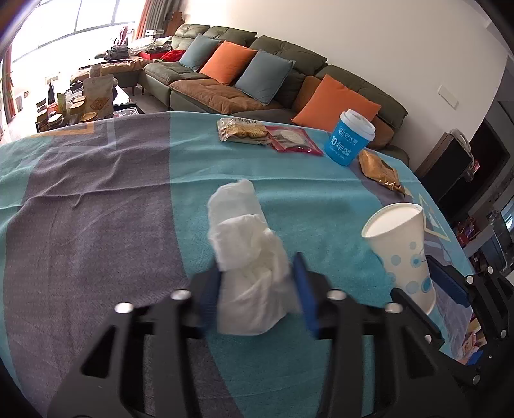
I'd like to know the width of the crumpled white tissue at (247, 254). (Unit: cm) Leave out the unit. 4.0
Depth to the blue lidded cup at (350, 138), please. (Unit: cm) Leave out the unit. 24.4
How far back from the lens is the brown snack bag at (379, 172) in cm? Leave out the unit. 29.0
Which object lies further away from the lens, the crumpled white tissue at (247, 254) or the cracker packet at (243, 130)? cracker packet
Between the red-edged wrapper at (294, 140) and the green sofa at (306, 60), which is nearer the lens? red-edged wrapper
